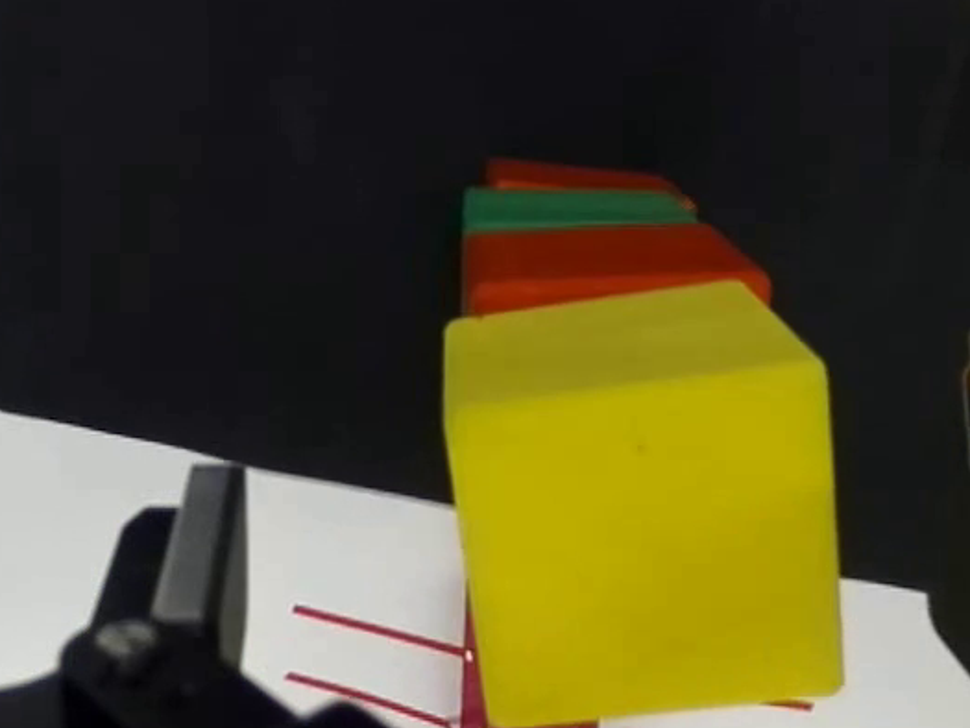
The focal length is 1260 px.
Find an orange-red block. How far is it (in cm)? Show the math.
Position in the image: (599, 261)
Edges: (465, 275), (751, 261)
Size in the image = √((751 - 465)² + (275 - 261)²) = 286 px
True size ≈ 4.9 cm
Distance = focal length × true size / size in the image = 1260 × 4.9 / 286 = 21.6 cm
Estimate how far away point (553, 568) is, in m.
0.17
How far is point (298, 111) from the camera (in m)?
0.36
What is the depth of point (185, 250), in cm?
37.3
